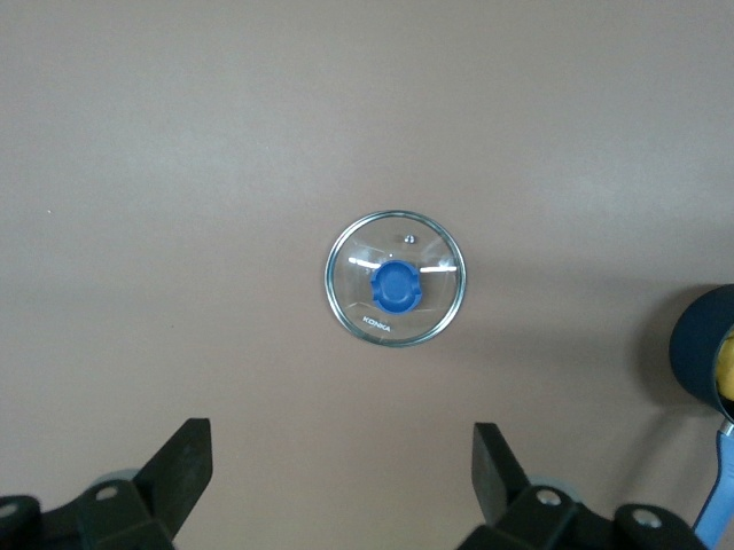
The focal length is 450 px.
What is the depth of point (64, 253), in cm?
56.1
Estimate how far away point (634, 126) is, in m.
0.528
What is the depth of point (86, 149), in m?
0.541
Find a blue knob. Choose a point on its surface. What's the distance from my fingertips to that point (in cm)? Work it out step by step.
Where the fingertips would meet: pixel (342, 447), depth ≈ 16.4 cm
Blue knob: pixel (396, 283), depth ≈ 49.9 cm
Forward = object depth - fingertip depth = 49.9 - 16.4 = 33.5 cm
Right of the fingertips ≈ 3.9 cm
Down from the fingertips ≈ -5.8 cm
Distance = √(forward² + right² + down²) = √(33.5² + 3.9² + (-5.8)²) = 34.2 cm
